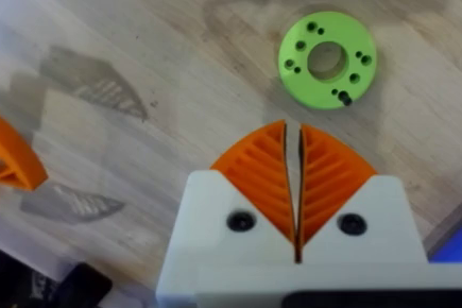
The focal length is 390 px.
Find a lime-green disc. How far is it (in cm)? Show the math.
Location: (322, 92)
Edge pixels: (278, 60), (376, 60)
Apparent span = 376 - 278 = 98 px
Real span: about 8.9 cm
Distance = focal length * real span / apparent span = 390 * 8.9 / 98 = 35.4 cm
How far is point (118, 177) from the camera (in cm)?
40.5
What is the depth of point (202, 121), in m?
0.388
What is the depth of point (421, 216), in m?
0.428
